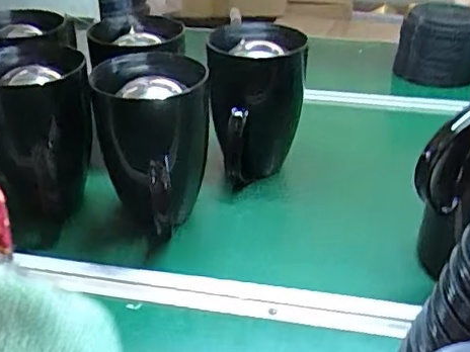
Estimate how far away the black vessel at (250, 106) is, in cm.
76.3
